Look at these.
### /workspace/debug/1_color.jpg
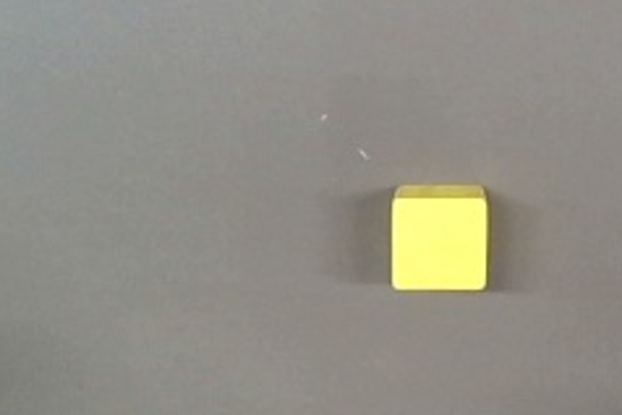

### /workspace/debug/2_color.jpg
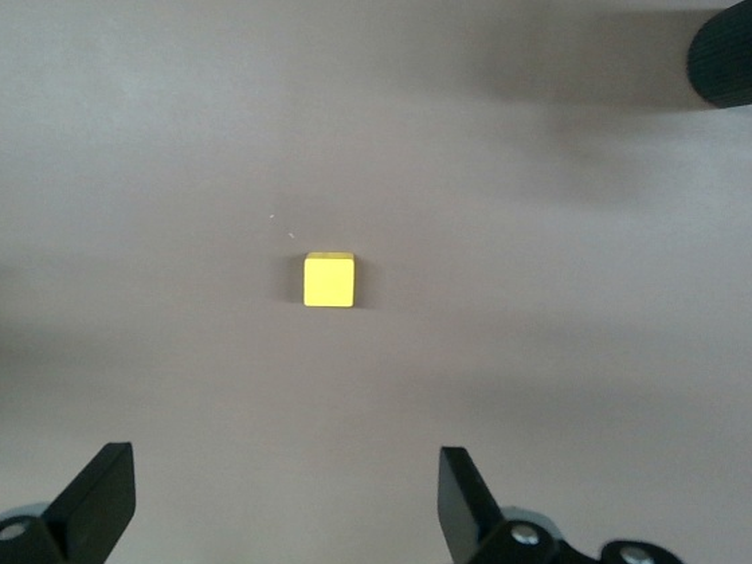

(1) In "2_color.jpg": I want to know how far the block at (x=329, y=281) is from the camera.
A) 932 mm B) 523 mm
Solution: B
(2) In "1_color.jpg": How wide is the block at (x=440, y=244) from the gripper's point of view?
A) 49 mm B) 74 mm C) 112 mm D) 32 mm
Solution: A
